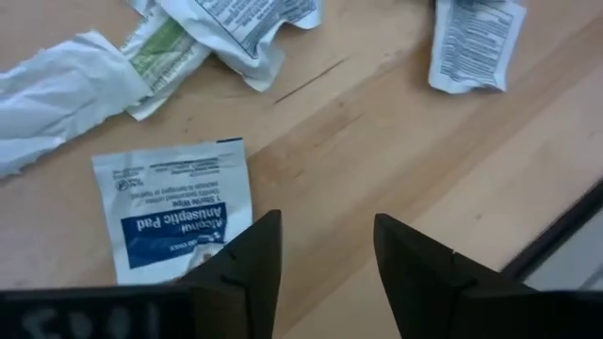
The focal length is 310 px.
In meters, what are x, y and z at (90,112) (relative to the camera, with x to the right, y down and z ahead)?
(-0.071, -0.020, 0.101)

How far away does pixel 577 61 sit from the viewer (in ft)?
0.550

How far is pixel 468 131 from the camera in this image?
0.500ft

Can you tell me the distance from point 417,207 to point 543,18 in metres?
0.116

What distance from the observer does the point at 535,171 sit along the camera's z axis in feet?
0.572

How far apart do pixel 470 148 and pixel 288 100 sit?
0.098 m

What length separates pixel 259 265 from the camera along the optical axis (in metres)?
0.070

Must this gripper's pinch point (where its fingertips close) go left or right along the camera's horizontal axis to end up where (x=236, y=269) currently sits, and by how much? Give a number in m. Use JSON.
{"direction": "left", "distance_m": 0.025}

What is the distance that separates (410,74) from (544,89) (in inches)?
3.46

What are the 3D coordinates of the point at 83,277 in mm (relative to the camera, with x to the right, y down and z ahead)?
(-82, 39, 112)

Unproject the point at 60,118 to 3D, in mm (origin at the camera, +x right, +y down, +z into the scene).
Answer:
(-79, -18, 98)

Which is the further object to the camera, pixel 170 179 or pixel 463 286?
pixel 170 179

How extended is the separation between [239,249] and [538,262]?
0.662 feet

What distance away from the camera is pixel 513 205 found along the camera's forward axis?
17.4cm

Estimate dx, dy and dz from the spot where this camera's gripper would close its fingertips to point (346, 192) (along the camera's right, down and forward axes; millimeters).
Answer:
(9, -10, 28)

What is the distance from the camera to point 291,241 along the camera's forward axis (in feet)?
0.442

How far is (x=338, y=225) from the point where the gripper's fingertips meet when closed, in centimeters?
3.2

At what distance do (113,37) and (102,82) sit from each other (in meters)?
0.015

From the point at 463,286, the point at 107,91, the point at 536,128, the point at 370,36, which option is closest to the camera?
the point at 463,286

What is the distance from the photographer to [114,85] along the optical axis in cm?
10.1

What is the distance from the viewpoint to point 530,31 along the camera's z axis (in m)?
0.153

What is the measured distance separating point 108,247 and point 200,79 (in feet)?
0.233

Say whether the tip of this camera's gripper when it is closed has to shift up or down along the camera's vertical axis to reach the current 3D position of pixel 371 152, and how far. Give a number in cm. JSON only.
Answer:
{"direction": "up", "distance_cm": 2.8}

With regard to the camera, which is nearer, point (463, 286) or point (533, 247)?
point (463, 286)

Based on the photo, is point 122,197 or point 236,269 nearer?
point 236,269

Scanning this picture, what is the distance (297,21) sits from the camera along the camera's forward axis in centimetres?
11.3

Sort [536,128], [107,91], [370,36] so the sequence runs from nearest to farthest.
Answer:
[107,91], [370,36], [536,128]
